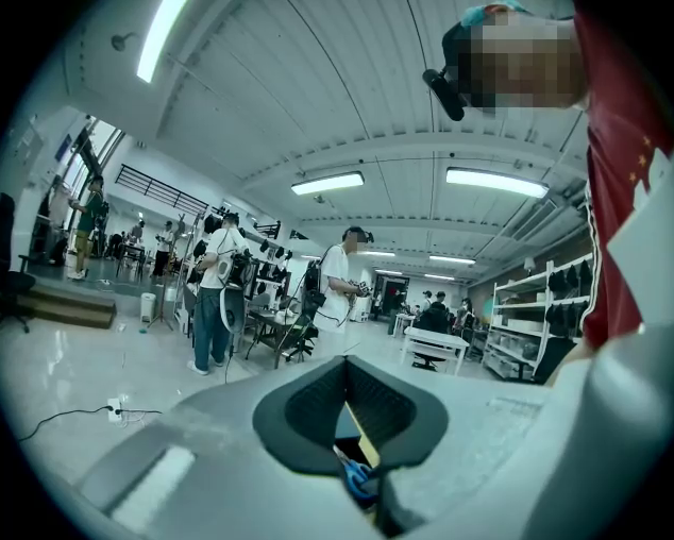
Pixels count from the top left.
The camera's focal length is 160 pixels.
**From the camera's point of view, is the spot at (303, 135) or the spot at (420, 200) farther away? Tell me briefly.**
It would be the spot at (420, 200).

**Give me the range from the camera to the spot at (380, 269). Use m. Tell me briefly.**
Depth: 4.36 m.

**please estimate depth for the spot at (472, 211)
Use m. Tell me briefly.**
That's 2.08 m.

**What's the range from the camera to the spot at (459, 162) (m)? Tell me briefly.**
1.39 m, roughly.

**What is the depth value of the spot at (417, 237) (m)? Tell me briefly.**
3.46 m.

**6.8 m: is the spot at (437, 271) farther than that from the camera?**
No

